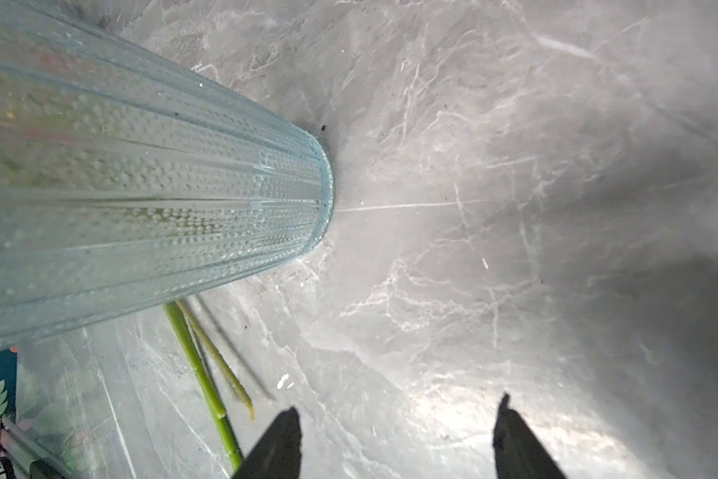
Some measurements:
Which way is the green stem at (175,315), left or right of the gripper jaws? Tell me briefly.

It's left for the green stem at (175,315).

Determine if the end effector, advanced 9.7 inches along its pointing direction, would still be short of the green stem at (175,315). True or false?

false

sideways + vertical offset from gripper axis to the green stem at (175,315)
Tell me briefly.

Go 6.0 inches to the left and 4.1 inches down.

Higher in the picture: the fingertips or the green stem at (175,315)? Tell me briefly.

The green stem at (175,315) is higher in the picture.

